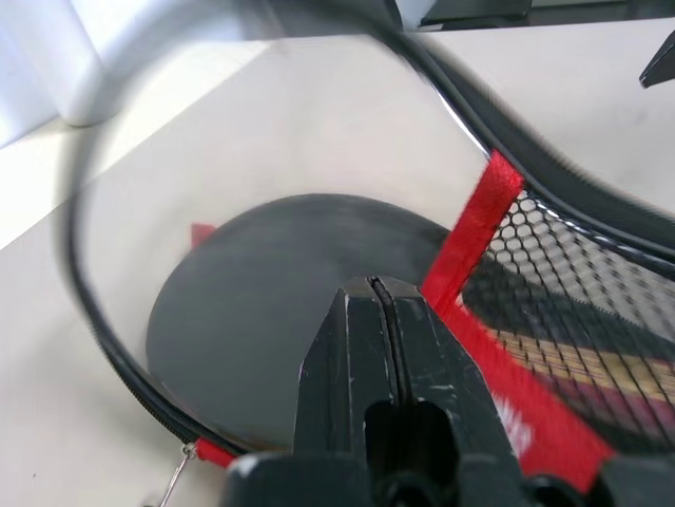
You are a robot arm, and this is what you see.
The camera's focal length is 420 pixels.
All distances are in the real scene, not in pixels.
the point at (397,336) ↔ the point at (16,156) distance:
59.0 centimetres.
straight-line distance the point at (19,114) to the point at (660,61):
62.8 centimetres.
the point at (373,286) → the point at (327,204) length:
21.3 centimetres.
estimated depth of the point at (390,316):
7.5 centimetres.
closer to camera (the point at (373,286) vs the point at (660,61)):
The point at (373,286).
depth reading for the point at (327,204):
29.5 centimetres.
nearer of the point at (397,336) and the point at (16,156):
The point at (397,336).
the point at (19,114) depth:
50.5 centimetres.
